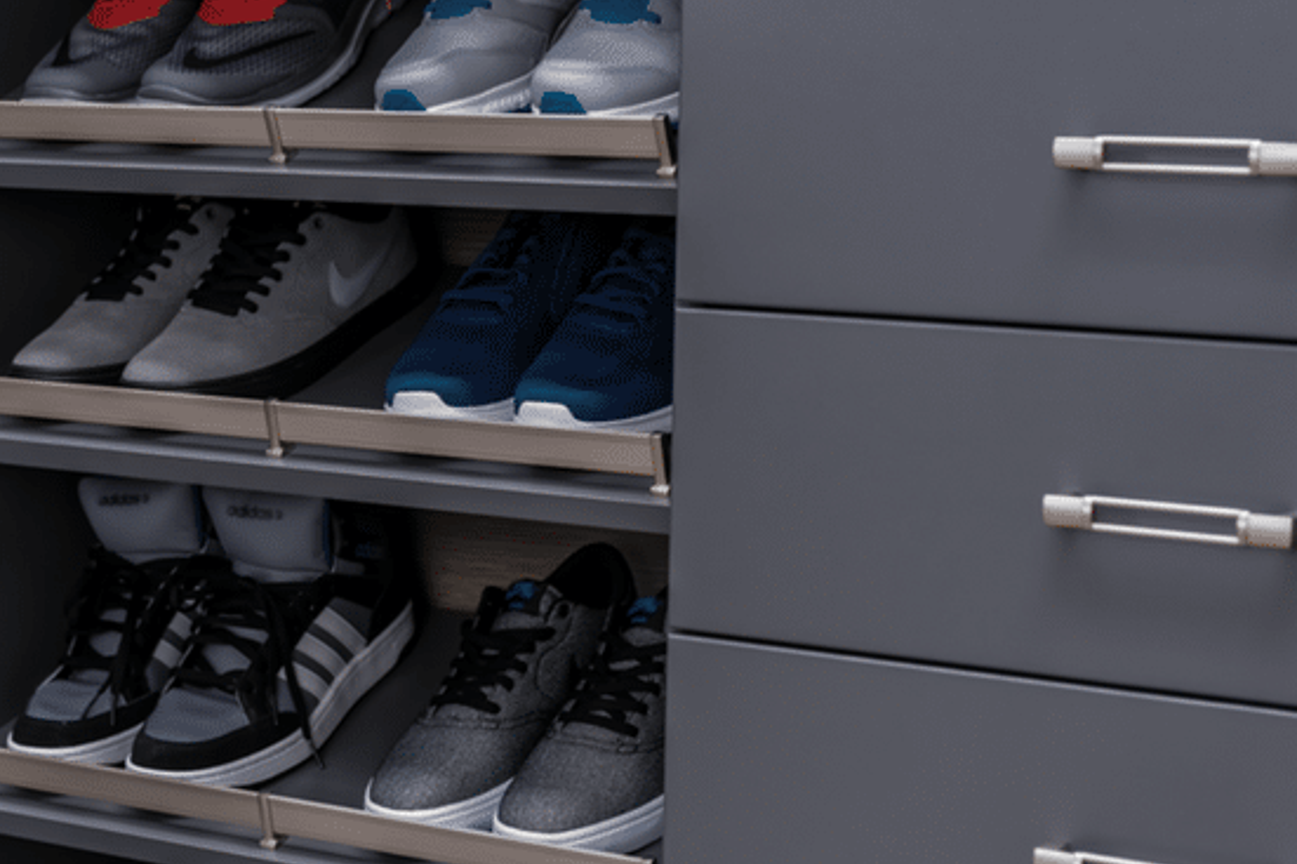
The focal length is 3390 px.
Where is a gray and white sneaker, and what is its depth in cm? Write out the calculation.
Pixel: (285, 300)
Opposite edges: (128, 384), (413, 229)
Size in the image = √((413 − 128)² + (384 − 229)²) = 324 px
Physical size ≈ 24.8 cm
Distance = focal length × physical size ÷ size in the image = 3390 × 24.8 ÷ 324 = 259.5 cm
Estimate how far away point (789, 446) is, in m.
2.252
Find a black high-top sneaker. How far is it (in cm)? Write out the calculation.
Pixel: (276, 636)
Opposite edges: (187, 778), (361, 509)
Size in the image = √((361 − 187)² + (778 − 509)²) = 320 px
Physical size ≈ 24.5 cm
Distance = focal length × physical size ÷ size in the image = 3390 × 24.5 ÷ 320 = 259.5 cm
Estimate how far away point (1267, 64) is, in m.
2.104
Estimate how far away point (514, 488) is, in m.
2.355
